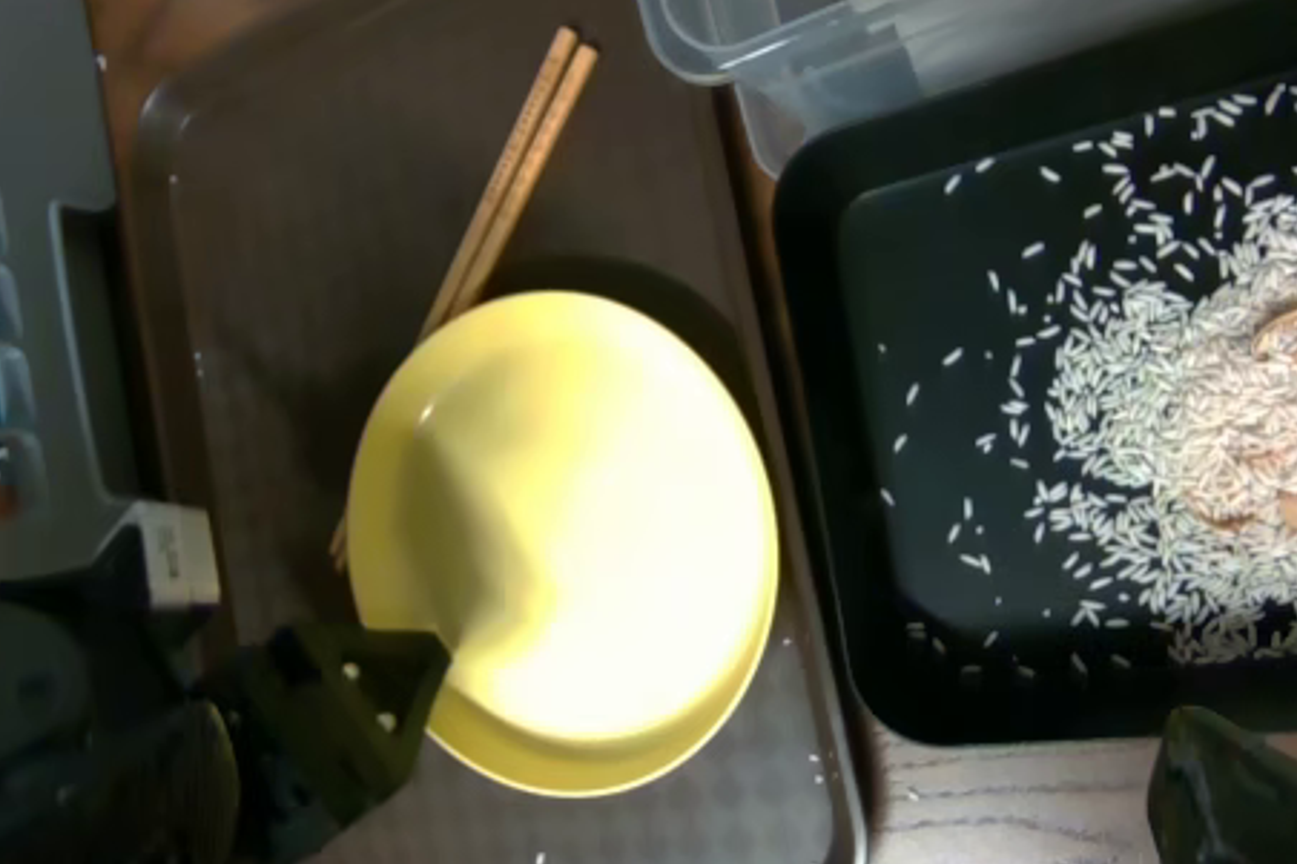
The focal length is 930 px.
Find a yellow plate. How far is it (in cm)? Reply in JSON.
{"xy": [558, 512], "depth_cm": 36.2}
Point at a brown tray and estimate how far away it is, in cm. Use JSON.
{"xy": [317, 150], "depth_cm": 41.8}
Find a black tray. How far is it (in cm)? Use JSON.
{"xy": [890, 248], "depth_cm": 31.5}
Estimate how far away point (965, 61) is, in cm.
26.5
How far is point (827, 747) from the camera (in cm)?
32.0
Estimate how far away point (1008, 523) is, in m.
0.301
